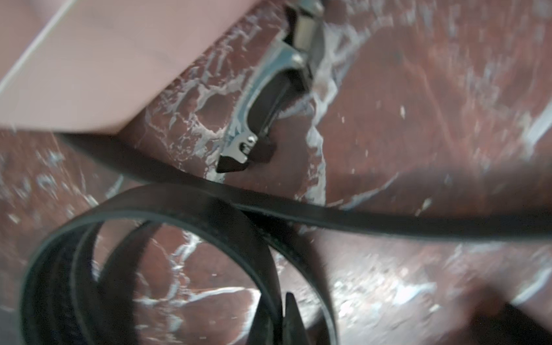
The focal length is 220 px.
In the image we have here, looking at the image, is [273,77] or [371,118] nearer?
[273,77]

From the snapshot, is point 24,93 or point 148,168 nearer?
point 24,93

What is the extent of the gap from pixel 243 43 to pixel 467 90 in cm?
12.9

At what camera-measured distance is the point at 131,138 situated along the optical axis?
0.158 metres

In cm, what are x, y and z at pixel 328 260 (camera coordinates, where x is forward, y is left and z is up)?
(13.9, -3.3, -5.2)

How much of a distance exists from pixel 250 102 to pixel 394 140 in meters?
0.085

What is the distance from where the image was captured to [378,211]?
5.19 inches

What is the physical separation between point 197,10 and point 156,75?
4.4 cm

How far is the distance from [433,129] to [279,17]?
107 mm

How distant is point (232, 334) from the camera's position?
15.6cm

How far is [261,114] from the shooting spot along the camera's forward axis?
10.7 centimetres

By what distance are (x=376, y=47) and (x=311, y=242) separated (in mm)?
114

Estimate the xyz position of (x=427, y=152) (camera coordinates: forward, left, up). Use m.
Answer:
(0.125, -0.085, 0.010)

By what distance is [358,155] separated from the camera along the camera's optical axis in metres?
0.131

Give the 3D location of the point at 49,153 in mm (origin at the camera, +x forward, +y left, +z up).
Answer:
(172, 178, 14)

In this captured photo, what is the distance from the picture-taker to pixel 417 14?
0.121m

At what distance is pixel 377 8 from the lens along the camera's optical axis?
0.124 metres

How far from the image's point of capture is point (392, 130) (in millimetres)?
127

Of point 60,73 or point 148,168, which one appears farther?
point 148,168

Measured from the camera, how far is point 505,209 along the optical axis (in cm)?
12.0

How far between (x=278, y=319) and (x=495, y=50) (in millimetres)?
160
